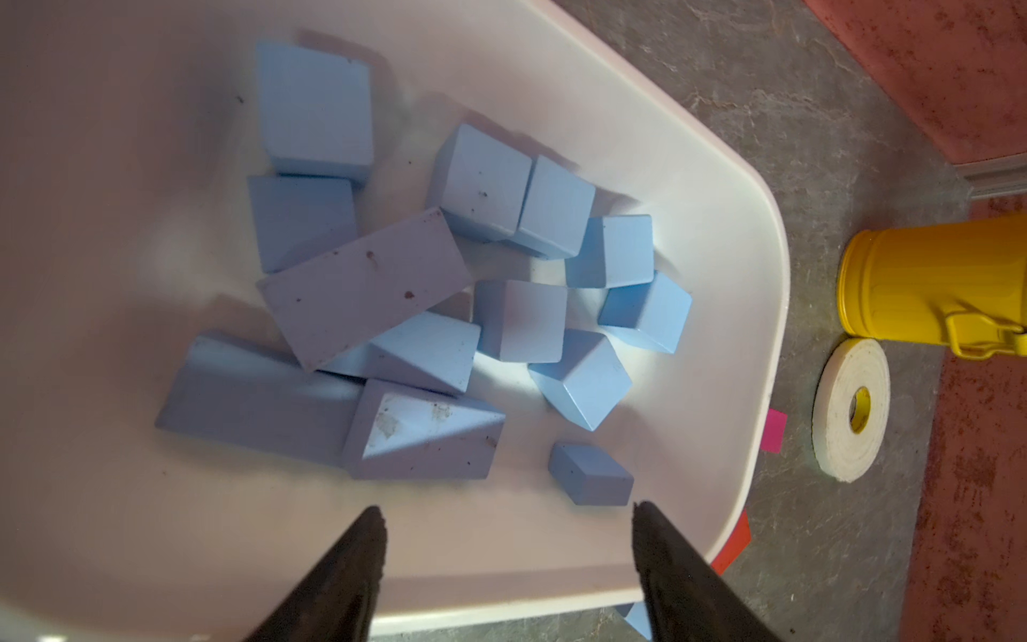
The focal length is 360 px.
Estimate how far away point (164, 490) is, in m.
0.10
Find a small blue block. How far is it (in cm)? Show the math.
Pixel: (591, 474)
Edges: (549, 471), (634, 480)
Span in pixels = sqrt((634 - 549)^2 + (480 - 471)^2) = 85 px
Actual span: about 4.0 cm
Distance = focal length * actual span / span in pixels = 360 * 4.0 / 85 = 16.9 cm
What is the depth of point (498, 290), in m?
0.14
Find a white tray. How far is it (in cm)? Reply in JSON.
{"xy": [772, 310], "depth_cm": 16.5}
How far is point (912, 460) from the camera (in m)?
0.42
